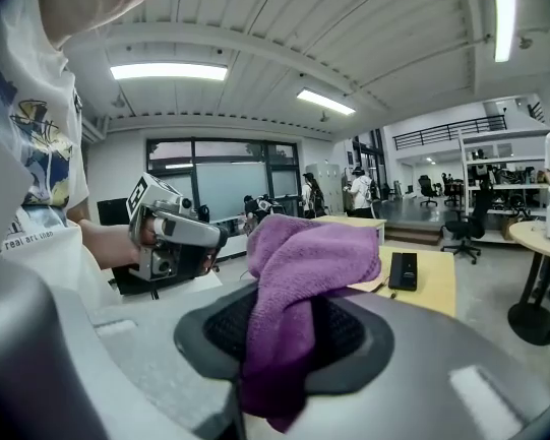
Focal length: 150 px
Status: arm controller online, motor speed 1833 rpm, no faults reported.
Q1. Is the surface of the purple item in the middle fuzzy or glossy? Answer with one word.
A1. Fuzzy

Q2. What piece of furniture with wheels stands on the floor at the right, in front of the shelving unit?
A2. It is a black office chair.

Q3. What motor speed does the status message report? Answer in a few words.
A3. 1833 rpm

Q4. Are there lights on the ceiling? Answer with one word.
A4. Yes

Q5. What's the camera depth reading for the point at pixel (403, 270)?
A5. about 1.7 feet

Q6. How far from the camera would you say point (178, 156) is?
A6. about 8.8 feet

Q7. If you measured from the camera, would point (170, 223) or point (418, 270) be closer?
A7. point (170, 223)

